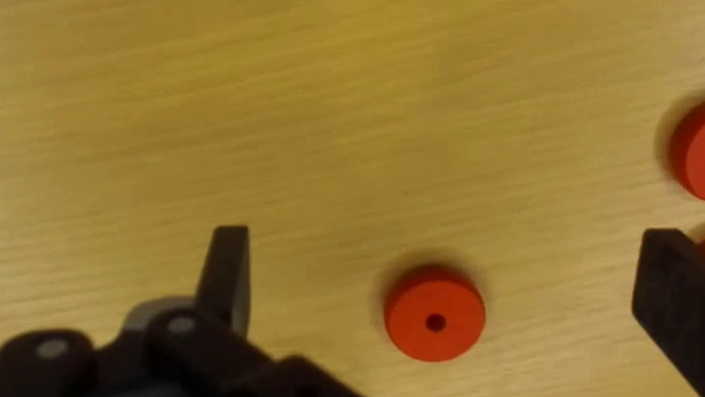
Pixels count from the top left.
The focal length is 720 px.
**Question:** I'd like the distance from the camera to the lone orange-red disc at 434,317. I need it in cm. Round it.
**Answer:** roughly 28cm

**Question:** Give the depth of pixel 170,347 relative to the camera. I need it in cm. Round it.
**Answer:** roughly 11cm

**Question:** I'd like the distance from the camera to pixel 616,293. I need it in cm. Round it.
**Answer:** roughly 29cm

